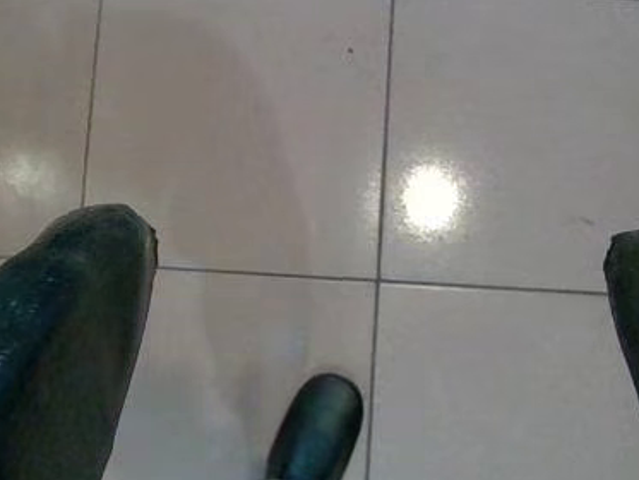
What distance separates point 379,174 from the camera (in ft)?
2.27

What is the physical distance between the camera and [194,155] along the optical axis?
2.275 feet

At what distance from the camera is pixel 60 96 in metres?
0.70

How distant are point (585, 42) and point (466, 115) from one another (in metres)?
0.14

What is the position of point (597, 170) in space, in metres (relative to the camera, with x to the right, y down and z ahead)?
(0.277, -0.070, 0.691)

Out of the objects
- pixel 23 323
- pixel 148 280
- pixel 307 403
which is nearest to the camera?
pixel 23 323

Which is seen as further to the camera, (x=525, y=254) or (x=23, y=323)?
(x=525, y=254)

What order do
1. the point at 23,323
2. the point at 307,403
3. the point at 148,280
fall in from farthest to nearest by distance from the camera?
1. the point at 307,403
2. the point at 148,280
3. the point at 23,323

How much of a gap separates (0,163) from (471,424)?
0.54 m

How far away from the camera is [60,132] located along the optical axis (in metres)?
0.70

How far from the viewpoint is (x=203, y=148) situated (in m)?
0.69

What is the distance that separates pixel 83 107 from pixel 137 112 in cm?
5.7

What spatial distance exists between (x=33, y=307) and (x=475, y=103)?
0.67 metres

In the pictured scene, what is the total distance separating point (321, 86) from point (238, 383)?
30.5cm

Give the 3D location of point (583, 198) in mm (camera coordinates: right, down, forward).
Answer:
(262, -42, 689)

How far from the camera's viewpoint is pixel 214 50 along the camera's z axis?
0.70 m

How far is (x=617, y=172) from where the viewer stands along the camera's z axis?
690 millimetres

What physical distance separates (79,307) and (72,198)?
66.6 centimetres

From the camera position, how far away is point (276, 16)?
70.0 centimetres

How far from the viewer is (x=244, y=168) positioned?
692 mm

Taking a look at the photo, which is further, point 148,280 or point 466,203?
point 466,203

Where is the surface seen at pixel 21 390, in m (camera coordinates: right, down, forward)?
(-0.026, 0.013, 0.062)
